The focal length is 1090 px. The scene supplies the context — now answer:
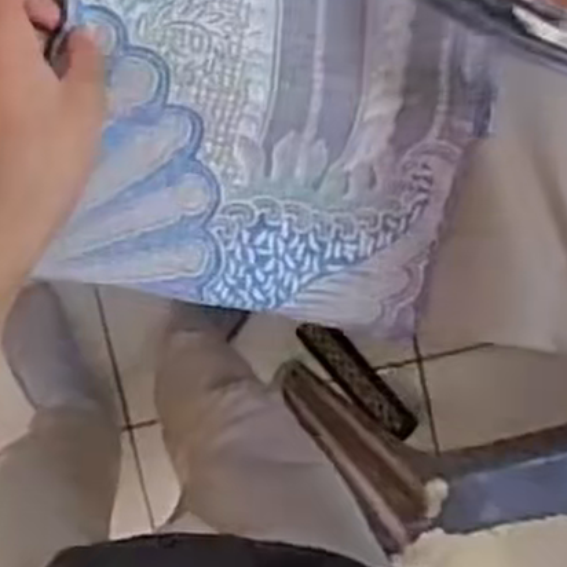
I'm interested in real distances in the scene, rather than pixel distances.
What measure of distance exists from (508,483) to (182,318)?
1.720ft

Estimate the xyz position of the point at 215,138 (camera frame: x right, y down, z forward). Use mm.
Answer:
(-38, -79, 590)

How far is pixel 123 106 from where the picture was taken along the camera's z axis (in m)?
0.57

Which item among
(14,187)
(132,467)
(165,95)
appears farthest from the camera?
(132,467)

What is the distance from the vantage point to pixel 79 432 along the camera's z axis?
1.18 m

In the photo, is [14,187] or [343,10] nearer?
[14,187]

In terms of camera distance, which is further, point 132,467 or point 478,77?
point 132,467

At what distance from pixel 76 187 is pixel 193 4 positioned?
0.14 m

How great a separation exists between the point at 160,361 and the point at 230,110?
0.89 meters

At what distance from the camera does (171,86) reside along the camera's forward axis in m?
0.57

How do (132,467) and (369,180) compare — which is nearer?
(369,180)

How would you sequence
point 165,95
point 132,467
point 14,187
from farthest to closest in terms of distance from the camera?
point 132,467 > point 165,95 > point 14,187

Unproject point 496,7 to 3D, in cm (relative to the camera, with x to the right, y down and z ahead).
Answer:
(11.2, -14.7, 59.0)

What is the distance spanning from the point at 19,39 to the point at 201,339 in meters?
0.96

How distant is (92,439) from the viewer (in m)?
1.21

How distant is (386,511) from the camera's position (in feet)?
3.60

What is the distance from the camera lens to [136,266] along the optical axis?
59.6cm

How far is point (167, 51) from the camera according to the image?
574 mm

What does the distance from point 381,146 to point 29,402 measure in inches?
36.16

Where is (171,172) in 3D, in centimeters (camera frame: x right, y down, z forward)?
(-6.2, -6.1, 59.1)

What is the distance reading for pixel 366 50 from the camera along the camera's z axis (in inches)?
23.11

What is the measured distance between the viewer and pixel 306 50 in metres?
0.58

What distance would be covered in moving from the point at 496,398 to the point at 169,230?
0.94m
